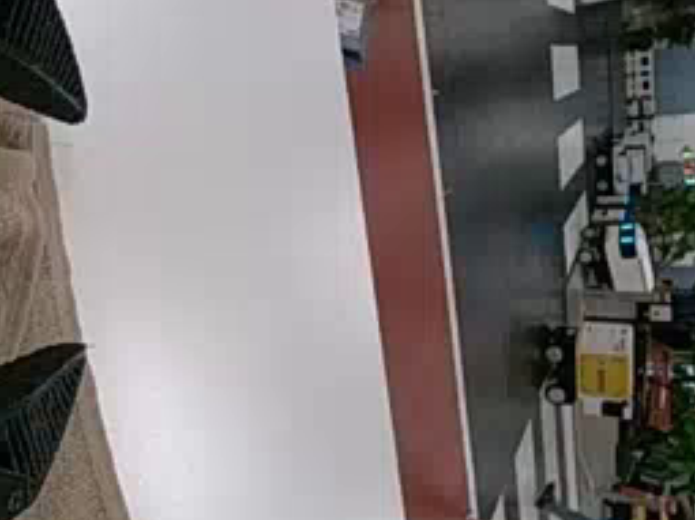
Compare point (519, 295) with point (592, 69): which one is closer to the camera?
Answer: point (519, 295)
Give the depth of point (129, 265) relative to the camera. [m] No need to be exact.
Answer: 0.3
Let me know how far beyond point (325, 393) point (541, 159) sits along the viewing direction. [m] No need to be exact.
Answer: 5.0
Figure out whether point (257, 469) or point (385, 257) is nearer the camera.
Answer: point (257, 469)
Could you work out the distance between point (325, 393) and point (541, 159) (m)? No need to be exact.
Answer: 5.4
